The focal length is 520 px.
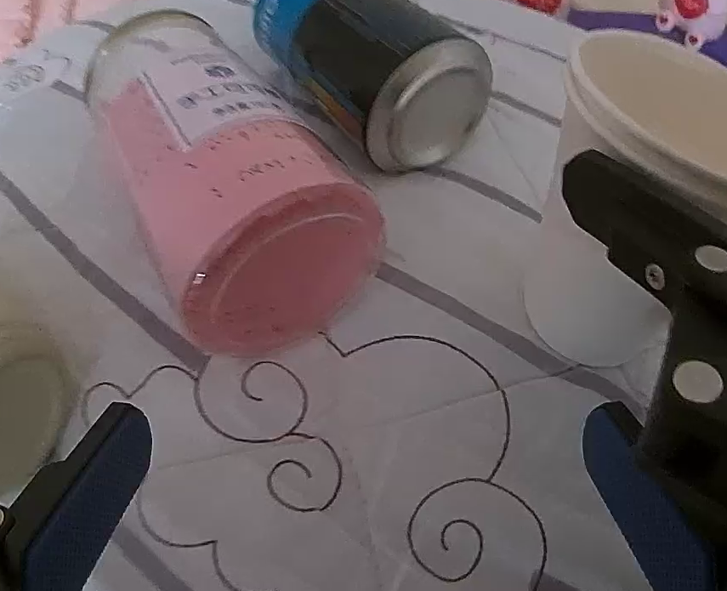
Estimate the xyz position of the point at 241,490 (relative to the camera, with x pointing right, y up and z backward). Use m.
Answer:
(-0.036, -0.058, -0.145)

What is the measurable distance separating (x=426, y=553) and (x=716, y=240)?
0.361 feet

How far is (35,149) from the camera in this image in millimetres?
229

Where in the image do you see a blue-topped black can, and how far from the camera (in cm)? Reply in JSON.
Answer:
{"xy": [376, 63], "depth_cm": 18.4}

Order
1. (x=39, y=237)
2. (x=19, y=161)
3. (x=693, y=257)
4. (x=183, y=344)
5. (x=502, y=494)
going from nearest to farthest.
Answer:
(x=693, y=257) < (x=502, y=494) < (x=183, y=344) < (x=39, y=237) < (x=19, y=161)

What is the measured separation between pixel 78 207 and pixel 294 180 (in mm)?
134

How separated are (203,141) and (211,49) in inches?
2.29

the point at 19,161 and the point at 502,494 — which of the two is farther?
the point at 19,161

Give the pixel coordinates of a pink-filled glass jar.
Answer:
(240, 190)

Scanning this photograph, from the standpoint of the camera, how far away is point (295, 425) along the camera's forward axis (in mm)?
158

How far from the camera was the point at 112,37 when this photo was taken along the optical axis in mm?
180

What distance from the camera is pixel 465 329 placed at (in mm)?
178

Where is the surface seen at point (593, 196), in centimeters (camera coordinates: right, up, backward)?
(5.1, 2.1, -10.6)

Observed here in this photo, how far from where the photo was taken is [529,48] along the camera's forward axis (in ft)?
0.939

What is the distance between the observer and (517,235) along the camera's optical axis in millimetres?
203

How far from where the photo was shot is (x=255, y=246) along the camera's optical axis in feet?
0.432

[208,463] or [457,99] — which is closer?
[208,463]

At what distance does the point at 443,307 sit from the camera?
18.3 cm

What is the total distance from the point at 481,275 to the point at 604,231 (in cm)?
8.7
